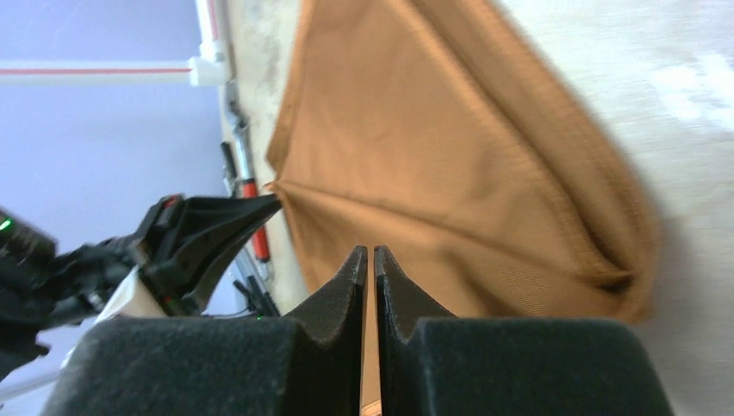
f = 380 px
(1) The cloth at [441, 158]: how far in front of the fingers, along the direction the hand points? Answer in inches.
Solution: 1.6
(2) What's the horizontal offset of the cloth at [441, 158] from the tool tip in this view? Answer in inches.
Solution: right: 1.2
